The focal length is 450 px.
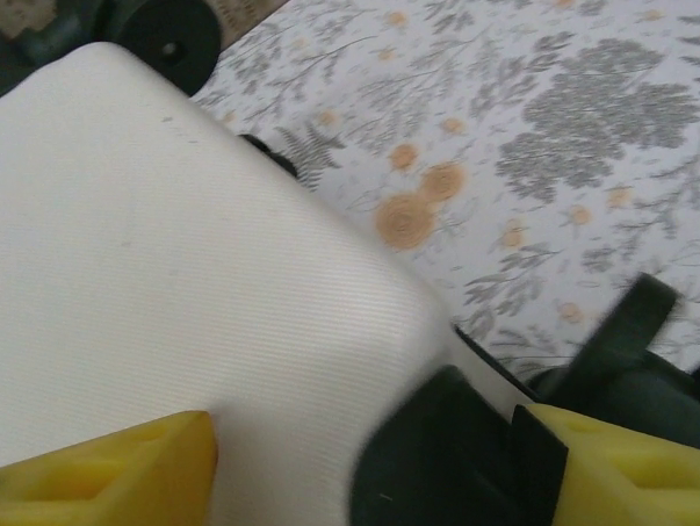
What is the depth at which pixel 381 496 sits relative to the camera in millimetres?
85

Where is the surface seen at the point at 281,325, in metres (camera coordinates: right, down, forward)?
(-0.015, 0.014, 0.099)

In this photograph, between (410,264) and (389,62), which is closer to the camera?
(410,264)

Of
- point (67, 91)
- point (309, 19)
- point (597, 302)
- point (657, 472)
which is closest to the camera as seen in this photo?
point (657, 472)

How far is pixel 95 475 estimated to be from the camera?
7.1 centimetres

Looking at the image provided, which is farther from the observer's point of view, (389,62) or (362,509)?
(389,62)

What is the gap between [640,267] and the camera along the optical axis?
0.933 feet

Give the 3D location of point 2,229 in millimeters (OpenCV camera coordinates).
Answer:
(-99, -10, 128)

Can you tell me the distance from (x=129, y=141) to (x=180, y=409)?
0.247ft

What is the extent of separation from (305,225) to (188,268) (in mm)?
30

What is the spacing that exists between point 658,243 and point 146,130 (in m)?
0.303

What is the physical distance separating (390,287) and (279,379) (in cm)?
3.1

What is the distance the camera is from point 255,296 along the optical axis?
102 mm

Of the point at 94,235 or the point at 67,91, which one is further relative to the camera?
the point at 67,91

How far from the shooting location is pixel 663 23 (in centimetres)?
34.0

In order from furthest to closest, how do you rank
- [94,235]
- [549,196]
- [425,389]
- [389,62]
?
[389,62]
[549,196]
[94,235]
[425,389]

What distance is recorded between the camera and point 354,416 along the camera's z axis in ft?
0.294

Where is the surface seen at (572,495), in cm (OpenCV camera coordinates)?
(3.4, 3.5, 6.8)

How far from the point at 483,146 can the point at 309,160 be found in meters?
0.140

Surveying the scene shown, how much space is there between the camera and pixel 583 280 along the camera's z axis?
0.290m

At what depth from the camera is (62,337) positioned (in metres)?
0.112

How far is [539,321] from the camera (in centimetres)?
28.9

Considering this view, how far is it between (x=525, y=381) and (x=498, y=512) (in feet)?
0.691
